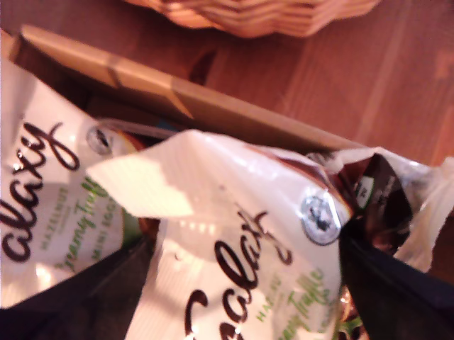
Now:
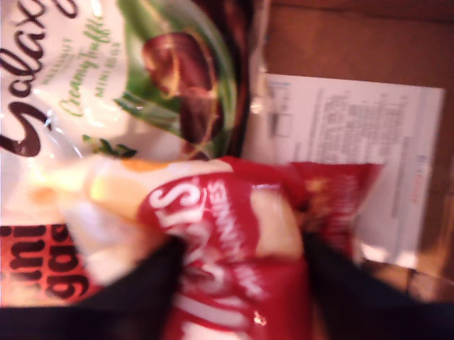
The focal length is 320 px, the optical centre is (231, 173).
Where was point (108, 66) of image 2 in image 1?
[105, 227]
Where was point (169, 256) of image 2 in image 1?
on the gripper
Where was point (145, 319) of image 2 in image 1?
on the gripper
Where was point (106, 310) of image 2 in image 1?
on the gripper
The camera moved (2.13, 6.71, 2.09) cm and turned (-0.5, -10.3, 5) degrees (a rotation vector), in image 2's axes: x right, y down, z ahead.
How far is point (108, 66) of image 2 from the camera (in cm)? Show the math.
Same point in image 1: (105, 227)
Lens distortion: small
Without the rotation = (105, 227) rotated by (0.5, 10.3, -5) degrees = (172, 229)
Disparity in y = 229 − 66 = 163 px
Pixels from centre = 229 − 173 = 56 px
Depth = (focal length × move down − pixels from centre × move ahead) / disparity = (320 × 6.71 − 56 × 2.09) / 163 = (2147.2 − 117.04) / 163 = 2030.16 / 163 = 12.5 cm
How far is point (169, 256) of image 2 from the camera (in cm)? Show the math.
Same point in image 1: it moves with the camera, so can't triangulate
Estimated depth ≈ 10.9 cm
